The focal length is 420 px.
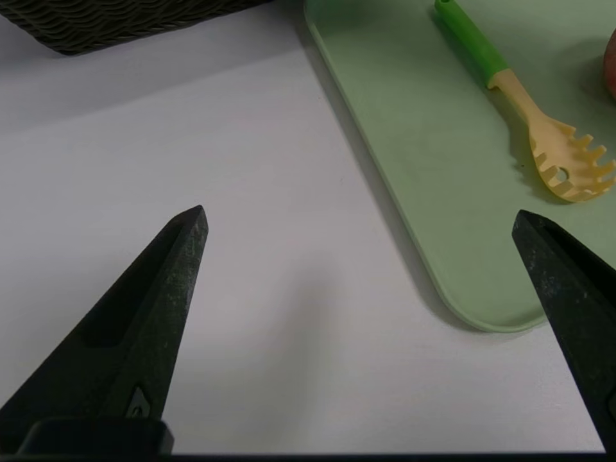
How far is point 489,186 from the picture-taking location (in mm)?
242

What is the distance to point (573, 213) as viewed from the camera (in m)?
0.235

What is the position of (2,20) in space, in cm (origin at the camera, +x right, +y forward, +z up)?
(-21.6, 30.1, 14.9)

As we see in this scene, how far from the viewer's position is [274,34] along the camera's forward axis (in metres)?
0.292

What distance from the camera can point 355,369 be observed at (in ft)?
0.689

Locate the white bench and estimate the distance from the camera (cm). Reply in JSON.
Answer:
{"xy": [108, 161], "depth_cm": 25.8}

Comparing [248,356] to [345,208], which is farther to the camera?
[345,208]

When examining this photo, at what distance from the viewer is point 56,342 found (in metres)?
0.219

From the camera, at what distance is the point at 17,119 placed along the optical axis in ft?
0.888

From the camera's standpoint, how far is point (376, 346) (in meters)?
0.214

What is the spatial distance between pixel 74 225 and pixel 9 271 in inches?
1.59

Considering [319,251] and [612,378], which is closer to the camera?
[612,378]

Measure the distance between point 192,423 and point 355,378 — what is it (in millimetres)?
83

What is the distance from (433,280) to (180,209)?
5.86 inches

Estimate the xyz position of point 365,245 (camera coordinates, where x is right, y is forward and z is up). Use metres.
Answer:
(0.033, 0.234, -0.008)

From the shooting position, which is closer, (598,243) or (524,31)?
(598,243)

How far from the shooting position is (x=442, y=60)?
0.277 meters

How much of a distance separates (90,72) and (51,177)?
0.263ft
